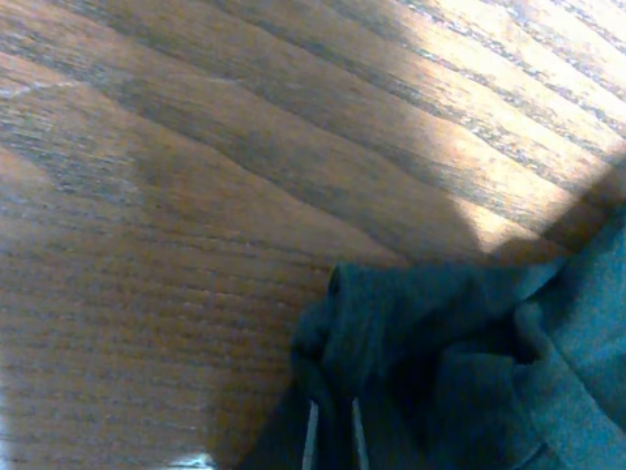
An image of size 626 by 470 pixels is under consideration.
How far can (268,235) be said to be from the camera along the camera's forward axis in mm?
93

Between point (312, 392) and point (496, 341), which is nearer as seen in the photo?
point (312, 392)

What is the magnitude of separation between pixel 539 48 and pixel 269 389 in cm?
11.3

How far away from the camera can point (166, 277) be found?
0.087 meters

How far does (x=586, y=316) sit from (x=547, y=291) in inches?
0.46

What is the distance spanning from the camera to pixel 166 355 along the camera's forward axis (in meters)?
0.088

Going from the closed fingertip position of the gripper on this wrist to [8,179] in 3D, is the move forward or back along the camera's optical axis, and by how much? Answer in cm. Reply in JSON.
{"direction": "back", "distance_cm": 1.7}

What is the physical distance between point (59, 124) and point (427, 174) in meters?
0.080

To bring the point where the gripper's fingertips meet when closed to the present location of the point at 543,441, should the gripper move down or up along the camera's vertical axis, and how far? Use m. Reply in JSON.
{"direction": "down", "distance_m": 0.020}

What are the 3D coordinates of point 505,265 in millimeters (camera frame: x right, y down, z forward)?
(53, 8, 114)

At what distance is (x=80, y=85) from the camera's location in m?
0.080

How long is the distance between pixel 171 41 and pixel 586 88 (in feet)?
0.368

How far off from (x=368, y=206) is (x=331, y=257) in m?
0.015

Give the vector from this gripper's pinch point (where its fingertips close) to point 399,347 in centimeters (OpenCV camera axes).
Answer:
(1.9, -0.7, 0.7)

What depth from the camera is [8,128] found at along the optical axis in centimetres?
7.7

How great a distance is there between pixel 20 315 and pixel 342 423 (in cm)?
6.4

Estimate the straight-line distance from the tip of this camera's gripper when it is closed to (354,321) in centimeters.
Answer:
1.6

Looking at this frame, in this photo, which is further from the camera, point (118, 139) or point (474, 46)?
point (474, 46)

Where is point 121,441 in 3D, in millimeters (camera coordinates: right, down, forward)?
(-39, 42, 87)

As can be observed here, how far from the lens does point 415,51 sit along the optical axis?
3.98 inches

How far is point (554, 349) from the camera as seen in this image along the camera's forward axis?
0.109 metres

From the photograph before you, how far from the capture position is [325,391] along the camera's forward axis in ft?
0.272

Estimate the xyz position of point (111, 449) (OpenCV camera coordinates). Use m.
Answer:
(-0.041, 0.043, 0.086)

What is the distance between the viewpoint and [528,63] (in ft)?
0.366
